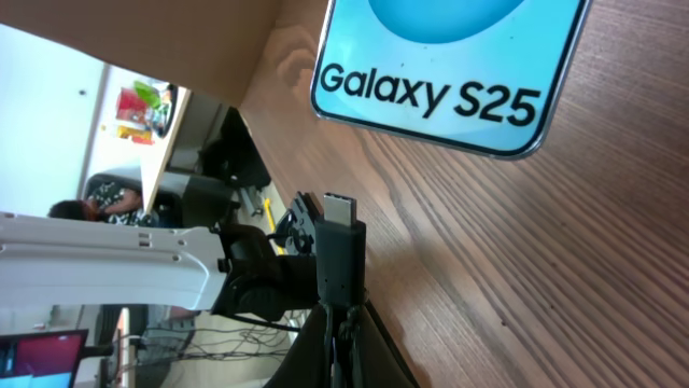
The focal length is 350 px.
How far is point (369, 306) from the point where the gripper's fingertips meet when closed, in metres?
0.31

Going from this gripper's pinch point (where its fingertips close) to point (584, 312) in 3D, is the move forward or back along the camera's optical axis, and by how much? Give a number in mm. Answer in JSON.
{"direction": "forward", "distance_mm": 141}

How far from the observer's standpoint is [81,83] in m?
1.97

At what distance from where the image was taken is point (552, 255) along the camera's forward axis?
25.6 cm

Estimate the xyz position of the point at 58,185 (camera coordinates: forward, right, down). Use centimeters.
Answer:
(223.3, -182.5, -4.6)

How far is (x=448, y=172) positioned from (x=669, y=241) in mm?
168

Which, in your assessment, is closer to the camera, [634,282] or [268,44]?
[634,282]

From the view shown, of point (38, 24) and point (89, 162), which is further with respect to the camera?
point (89, 162)

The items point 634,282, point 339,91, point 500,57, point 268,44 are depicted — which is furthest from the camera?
point 268,44

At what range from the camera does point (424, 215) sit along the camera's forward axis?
353 mm

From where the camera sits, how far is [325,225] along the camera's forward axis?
3.49 inches

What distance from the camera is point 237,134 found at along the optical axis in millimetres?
2267

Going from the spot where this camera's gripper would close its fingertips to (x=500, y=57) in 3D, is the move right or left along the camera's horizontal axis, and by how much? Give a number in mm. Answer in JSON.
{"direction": "right", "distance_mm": 38}

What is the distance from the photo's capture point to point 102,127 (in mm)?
2139

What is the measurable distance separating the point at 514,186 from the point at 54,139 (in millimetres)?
2595

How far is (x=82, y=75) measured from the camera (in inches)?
76.90

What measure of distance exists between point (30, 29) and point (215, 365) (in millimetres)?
2143

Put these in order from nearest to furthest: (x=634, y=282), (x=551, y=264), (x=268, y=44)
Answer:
(x=634, y=282) < (x=551, y=264) < (x=268, y=44)

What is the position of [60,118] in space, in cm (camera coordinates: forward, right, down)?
(202.4, -164.2, -43.9)

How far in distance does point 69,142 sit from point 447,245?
2540 mm

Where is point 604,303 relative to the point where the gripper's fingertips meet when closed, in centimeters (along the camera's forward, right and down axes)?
(13.3, 17.3, 3.8)

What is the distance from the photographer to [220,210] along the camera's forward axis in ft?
8.96

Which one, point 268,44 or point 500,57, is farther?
point 268,44

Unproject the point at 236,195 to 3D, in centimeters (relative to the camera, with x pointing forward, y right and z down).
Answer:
(274.3, -82.4, 2.0)

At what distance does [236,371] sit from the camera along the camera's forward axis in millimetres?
1982

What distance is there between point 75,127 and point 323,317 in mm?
2597

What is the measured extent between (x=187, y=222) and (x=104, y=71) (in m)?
1.08
